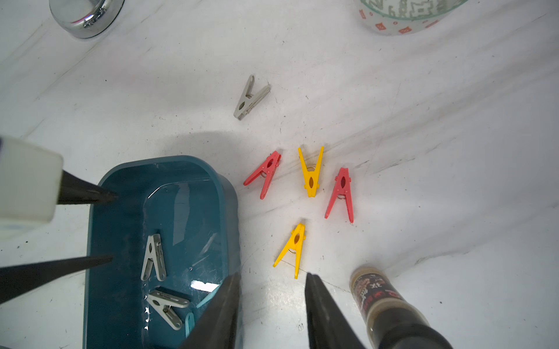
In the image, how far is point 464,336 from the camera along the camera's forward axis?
7.39 inches

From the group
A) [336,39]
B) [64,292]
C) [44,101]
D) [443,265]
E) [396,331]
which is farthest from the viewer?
[44,101]

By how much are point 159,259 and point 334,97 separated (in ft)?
0.963

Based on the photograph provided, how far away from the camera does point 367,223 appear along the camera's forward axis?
0.709 feet

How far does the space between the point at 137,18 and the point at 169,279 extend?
384mm

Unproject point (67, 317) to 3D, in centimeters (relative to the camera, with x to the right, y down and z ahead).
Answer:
(-30.0, 19.4, 28.4)

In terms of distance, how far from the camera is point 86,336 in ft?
0.665

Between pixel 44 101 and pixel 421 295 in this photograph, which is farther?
pixel 44 101

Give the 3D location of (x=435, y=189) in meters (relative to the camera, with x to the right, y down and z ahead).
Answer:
(0.171, 0.015, 0.206)

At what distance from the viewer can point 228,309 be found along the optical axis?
0.075 m

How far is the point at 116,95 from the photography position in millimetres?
312

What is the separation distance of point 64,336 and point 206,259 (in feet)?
0.814

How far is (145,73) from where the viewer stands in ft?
1.003

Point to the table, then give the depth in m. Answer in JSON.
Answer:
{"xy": [245, 102], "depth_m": 0.255}

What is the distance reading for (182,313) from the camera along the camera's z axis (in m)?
0.246

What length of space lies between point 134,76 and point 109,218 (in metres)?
0.211

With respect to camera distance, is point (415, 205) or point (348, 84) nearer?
point (415, 205)

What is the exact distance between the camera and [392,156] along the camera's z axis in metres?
0.218
